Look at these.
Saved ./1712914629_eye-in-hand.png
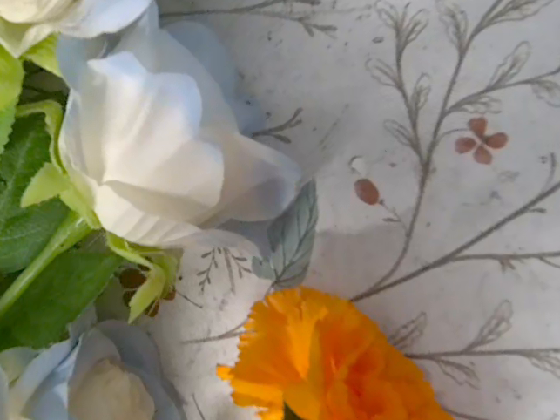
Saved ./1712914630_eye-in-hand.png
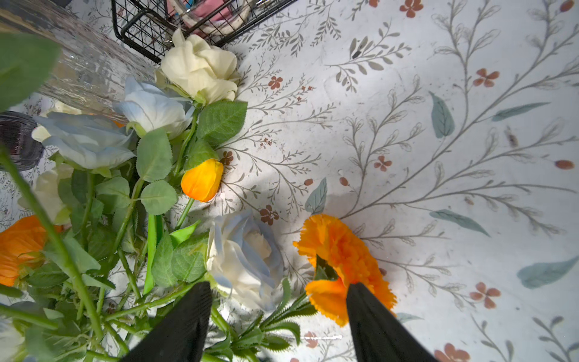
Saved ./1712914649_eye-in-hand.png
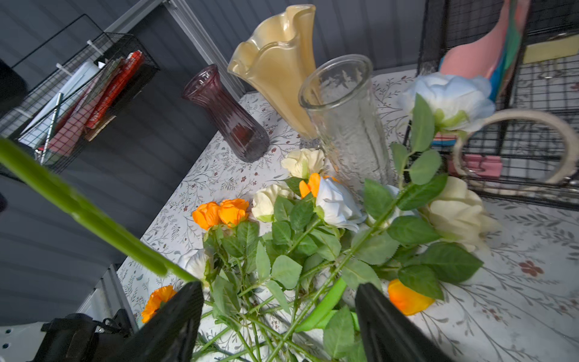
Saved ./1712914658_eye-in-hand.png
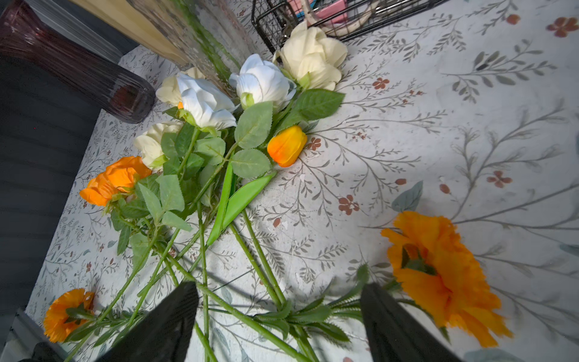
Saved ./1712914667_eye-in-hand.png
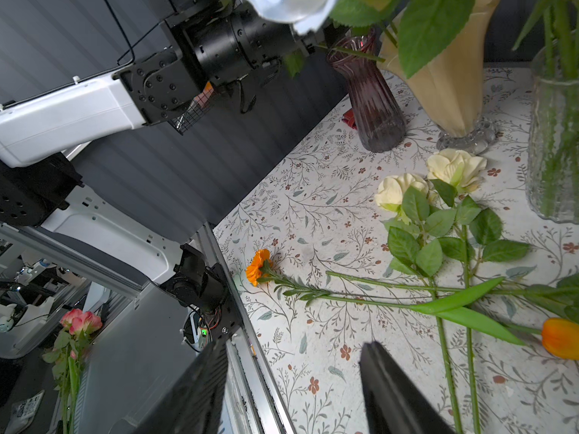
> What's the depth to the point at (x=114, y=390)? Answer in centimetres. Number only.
61.5
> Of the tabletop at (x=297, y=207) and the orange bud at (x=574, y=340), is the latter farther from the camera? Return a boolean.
False
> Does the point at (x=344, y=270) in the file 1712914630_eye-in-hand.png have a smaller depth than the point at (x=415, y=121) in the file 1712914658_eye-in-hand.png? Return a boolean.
True
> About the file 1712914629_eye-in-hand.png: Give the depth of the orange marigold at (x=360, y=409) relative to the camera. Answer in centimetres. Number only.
13.7
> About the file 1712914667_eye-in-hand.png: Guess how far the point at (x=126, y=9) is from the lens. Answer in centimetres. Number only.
54.3
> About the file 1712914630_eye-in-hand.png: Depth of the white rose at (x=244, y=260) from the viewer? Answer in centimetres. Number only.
15.1
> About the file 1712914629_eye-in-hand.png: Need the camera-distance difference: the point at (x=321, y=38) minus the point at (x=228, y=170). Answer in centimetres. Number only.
4.3
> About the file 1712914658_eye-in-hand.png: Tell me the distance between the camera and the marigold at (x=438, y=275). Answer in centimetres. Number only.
12.4
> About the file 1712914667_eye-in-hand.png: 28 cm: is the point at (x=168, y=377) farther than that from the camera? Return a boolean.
True
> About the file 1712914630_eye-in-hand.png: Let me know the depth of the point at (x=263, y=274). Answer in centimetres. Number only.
15.5
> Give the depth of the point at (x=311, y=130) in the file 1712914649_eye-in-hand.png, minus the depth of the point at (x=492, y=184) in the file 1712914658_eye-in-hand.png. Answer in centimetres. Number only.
22.6
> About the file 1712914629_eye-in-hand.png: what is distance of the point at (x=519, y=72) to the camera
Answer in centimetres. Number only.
17.7
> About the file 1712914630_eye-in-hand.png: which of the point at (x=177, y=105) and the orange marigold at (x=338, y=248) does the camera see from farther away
point at (x=177, y=105)
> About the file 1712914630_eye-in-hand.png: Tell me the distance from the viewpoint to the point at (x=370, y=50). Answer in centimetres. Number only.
18.0
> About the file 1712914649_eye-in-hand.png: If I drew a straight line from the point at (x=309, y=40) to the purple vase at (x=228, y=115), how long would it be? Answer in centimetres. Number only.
23.2
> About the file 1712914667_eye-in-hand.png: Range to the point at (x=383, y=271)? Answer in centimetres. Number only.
41.3
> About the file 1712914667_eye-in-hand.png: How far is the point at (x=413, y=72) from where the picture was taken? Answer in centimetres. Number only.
15.8
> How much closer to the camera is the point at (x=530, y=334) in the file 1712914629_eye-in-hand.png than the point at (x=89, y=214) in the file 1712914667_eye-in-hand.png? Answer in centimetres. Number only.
21.6
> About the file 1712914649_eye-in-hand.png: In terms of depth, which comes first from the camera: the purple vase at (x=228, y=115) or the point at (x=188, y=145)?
purple vase at (x=228, y=115)
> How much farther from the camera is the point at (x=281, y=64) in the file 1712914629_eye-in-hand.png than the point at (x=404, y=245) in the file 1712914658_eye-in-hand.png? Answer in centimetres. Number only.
4.3
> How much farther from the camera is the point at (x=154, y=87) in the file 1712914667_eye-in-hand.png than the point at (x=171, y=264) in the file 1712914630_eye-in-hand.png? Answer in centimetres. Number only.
7.7
